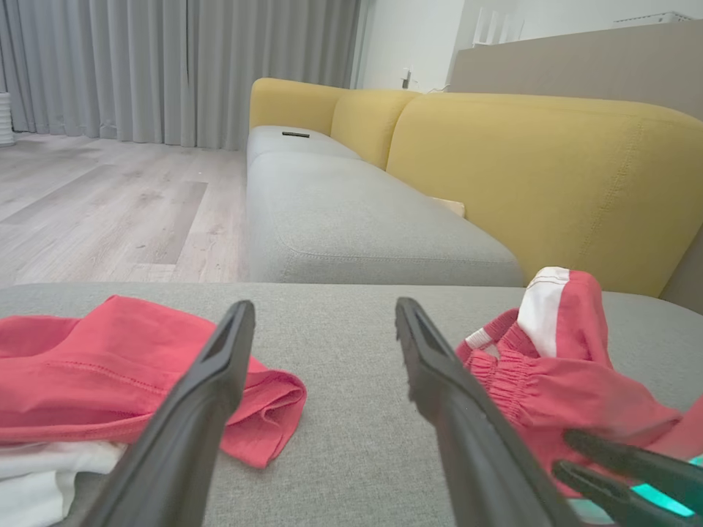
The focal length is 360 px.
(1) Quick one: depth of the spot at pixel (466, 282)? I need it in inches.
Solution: Roughly 29.5in
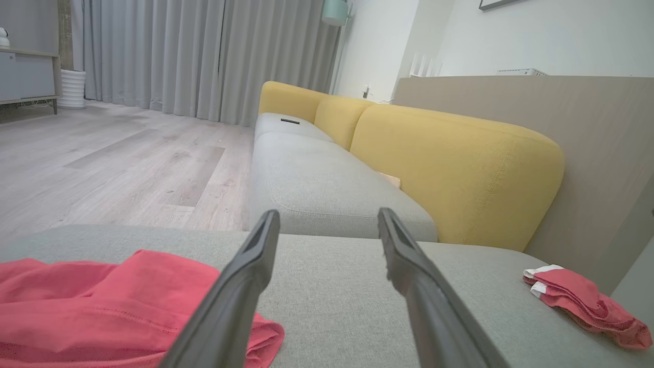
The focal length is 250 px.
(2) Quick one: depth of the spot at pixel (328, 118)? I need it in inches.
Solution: Roughly 89.4in
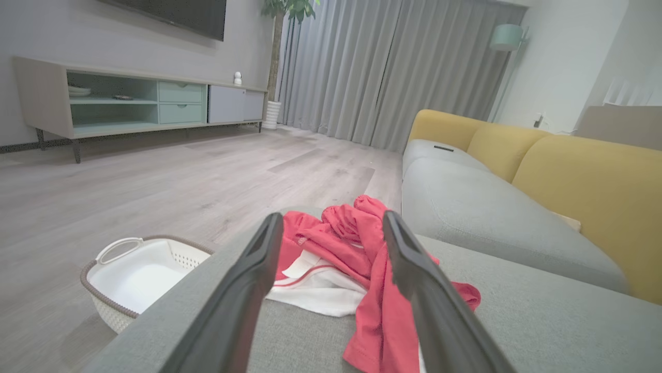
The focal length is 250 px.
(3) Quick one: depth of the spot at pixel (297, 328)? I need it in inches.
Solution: Roughly 10.3in
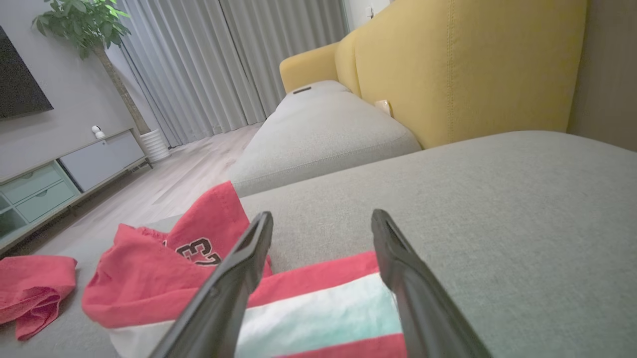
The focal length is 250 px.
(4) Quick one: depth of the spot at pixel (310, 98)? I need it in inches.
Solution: Roughly 56.9in
